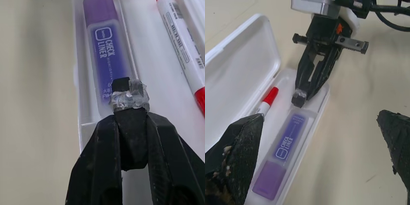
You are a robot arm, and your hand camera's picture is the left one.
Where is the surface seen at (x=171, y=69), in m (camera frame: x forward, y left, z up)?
(0.161, -0.053, 0.025)

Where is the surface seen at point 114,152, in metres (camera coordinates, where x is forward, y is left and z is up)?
(0.070, -0.004, -0.016)

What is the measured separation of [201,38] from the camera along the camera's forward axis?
152mm

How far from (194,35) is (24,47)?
0.516ft

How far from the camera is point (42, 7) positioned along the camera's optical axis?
235 millimetres

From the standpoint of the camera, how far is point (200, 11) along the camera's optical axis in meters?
0.158

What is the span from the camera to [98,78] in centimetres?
13.7

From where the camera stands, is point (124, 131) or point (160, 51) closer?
point (124, 131)

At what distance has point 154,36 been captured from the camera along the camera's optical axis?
0.175 metres

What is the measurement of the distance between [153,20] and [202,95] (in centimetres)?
8.4

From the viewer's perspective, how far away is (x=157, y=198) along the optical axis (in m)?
0.070

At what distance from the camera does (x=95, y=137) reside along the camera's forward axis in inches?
2.95

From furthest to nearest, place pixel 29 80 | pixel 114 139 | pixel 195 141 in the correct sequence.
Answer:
pixel 29 80 > pixel 195 141 > pixel 114 139

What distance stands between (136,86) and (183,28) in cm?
8.2

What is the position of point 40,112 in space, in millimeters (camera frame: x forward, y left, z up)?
(178, 51, -8)

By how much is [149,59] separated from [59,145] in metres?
0.097

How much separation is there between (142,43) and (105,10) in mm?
40

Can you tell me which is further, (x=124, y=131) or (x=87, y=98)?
(x=87, y=98)

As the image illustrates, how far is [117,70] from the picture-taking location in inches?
5.35

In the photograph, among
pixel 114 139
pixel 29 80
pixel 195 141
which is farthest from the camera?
pixel 29 80

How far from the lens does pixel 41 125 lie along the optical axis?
0.565 feet

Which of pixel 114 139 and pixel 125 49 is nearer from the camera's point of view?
pixel 114 139

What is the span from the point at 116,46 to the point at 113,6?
0.131ft
